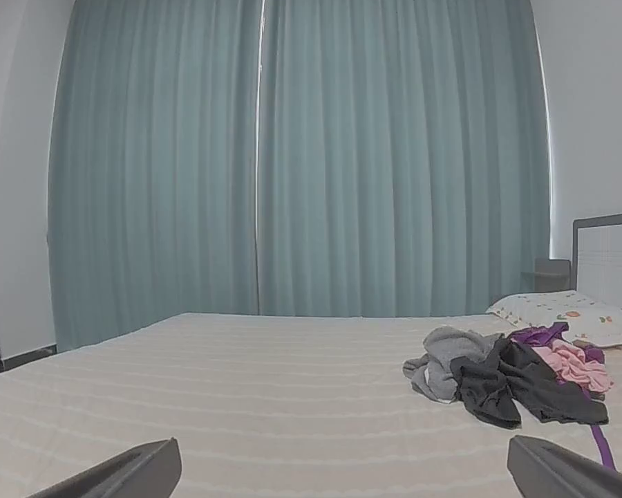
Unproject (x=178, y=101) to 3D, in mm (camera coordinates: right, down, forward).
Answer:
(-852, -943, 2164)

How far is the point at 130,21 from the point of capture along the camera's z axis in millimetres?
2242

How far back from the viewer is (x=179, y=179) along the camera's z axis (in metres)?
2.164

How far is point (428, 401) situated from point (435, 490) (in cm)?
29.4

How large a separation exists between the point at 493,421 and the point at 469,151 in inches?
66.67

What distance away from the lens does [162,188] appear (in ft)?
7.164

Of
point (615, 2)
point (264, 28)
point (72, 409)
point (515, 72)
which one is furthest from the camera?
point (264, 28)

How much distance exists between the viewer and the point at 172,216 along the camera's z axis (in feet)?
7.131

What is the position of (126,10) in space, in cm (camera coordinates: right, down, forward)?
(-139.2, -176.5, 225.1)

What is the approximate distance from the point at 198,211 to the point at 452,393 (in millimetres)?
1849

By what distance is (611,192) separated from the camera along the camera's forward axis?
1.213m

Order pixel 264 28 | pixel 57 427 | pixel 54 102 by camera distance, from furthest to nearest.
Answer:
pixel 54 102, pixel 264 28, pixel 57 427

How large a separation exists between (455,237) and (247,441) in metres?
1.681

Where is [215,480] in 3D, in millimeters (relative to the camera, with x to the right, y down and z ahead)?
(-138, 318, 436)

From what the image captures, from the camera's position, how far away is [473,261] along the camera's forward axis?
1888 mm

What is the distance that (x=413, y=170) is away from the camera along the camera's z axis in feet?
6.338

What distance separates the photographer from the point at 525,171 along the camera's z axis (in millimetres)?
1833

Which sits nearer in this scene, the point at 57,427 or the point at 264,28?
the point at 57,427

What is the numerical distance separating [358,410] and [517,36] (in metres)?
2.312

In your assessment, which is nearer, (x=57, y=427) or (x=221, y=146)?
(x=57, y=427)

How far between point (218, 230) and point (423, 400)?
169.6 cm

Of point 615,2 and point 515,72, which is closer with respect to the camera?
point 615,2

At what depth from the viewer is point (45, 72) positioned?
2206 mm
